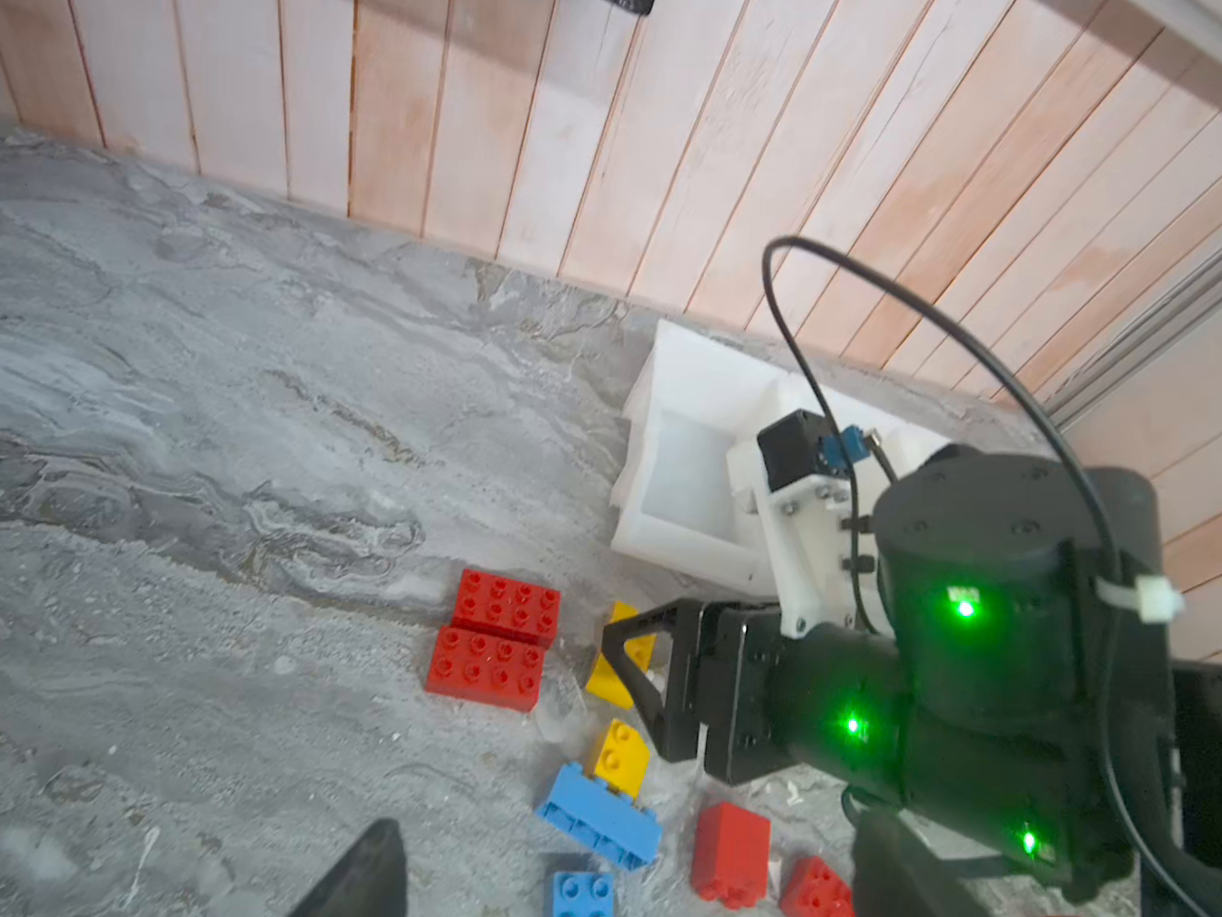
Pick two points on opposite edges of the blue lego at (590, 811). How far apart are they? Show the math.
True span ≈ 6.4 cm
Endpoints: (553, 786), (655, 855)
Span in pixels = √((655 - 553)² + (855 - 786)²) = 123 px
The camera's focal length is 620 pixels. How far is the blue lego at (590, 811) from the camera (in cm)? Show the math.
Distance = focal length × true span / span in pixels = 620 × 6.4 / 123 = 32.3 cm
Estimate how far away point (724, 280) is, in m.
0.676
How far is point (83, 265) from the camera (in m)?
0.429
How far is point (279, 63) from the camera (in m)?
0.489
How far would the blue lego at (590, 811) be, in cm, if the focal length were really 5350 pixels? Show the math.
Distance = focal length × true span / span in pixels = 5350 × 6.4 / 123 = 278.4 cm
